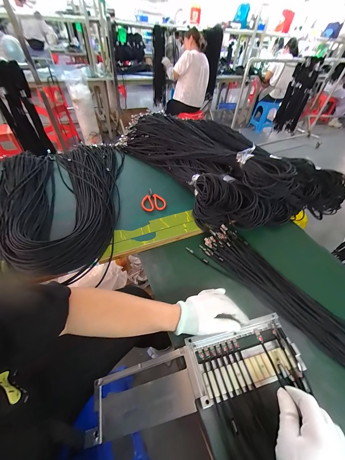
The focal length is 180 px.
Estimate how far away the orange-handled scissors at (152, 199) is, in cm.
61.2
